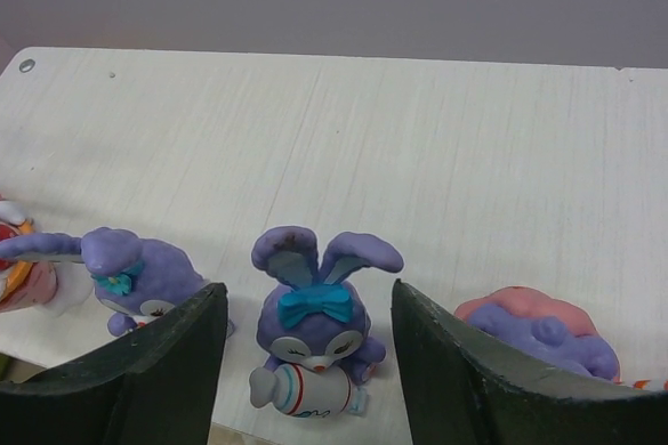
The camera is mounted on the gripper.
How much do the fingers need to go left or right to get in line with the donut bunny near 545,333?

Right 7.0 cm.

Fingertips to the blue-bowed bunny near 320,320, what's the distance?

1.9 cm.

